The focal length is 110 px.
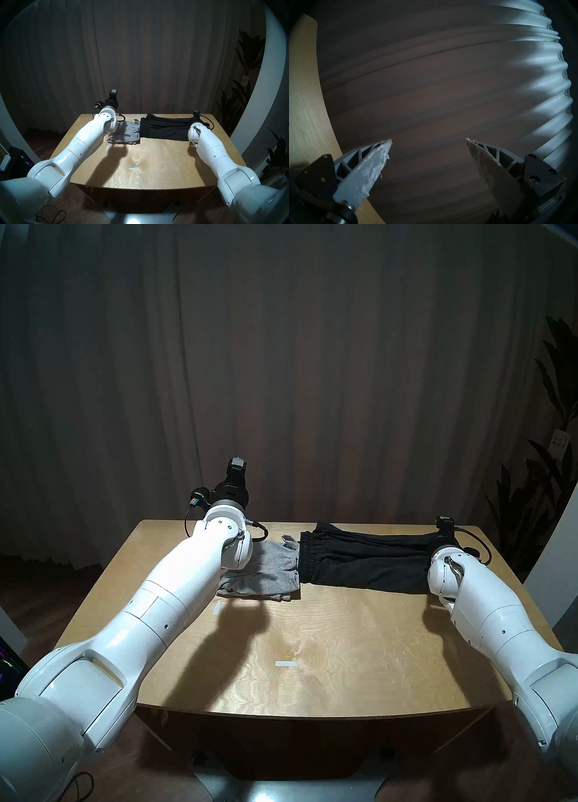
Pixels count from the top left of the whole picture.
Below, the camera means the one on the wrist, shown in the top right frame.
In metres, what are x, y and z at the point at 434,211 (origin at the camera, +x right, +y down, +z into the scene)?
(0.030, 0.918, 0.878)

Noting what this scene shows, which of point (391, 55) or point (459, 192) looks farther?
point (459, 192)

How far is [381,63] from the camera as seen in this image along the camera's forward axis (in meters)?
0.714

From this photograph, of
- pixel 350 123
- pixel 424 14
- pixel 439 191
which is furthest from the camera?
pixel 439 191

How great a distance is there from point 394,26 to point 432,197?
1359 mm

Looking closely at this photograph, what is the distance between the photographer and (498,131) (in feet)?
2.744

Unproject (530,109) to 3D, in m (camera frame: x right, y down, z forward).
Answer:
(0.879, -0.016, 0.854)

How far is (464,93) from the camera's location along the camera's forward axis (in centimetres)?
78.7

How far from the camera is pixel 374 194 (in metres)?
0.833

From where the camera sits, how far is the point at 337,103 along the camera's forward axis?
72.7cm

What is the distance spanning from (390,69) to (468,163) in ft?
3.000

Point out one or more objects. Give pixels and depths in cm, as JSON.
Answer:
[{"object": "curtain", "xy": [429, 78], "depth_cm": 75.3}]

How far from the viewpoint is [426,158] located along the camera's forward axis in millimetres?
818

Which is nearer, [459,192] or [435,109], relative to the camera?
[435,109]

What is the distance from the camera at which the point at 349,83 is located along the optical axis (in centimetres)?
71.5

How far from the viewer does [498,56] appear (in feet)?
2.533

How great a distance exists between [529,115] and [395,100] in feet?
3.705

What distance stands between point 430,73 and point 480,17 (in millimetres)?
596
